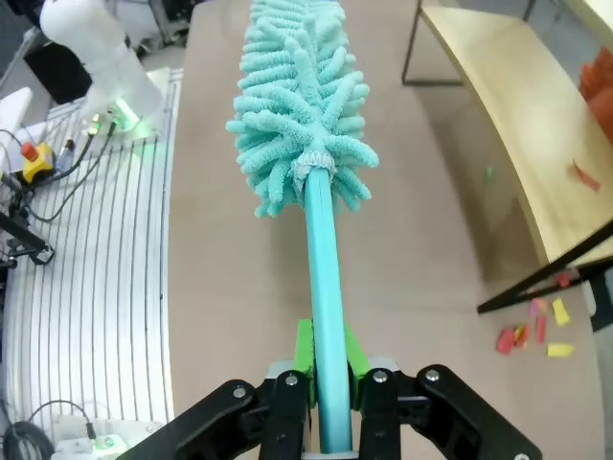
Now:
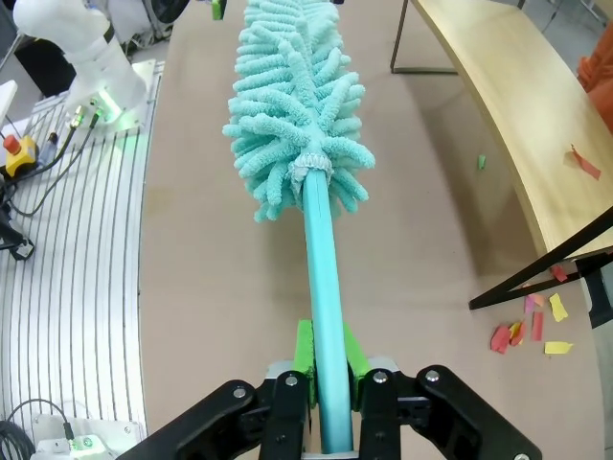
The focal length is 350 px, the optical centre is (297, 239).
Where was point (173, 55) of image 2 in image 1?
[190, 63]
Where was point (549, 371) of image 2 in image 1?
[551, 372]
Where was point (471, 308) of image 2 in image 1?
[479, 312]
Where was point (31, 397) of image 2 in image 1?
[51, 398]
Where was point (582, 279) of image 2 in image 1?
[585, 283]
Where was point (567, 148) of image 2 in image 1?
[568, 161]
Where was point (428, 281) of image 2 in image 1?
[438, 286]
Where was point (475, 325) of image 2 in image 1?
[482, 328]
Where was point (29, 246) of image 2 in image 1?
[49, 252]
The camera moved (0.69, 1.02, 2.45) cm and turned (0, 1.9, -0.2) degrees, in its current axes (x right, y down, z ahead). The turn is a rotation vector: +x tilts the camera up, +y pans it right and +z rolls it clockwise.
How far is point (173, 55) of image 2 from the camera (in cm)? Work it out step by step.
Same point in image 1: (190, 63)
Lens distortion: too large to triangulate
Estimated depth ≈ 59.4 cm
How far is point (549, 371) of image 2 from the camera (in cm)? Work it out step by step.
Same point in image 1: (551, 372)
Lens distortion: too large to triangulate
Estimated depth ≈ 30.8 cm
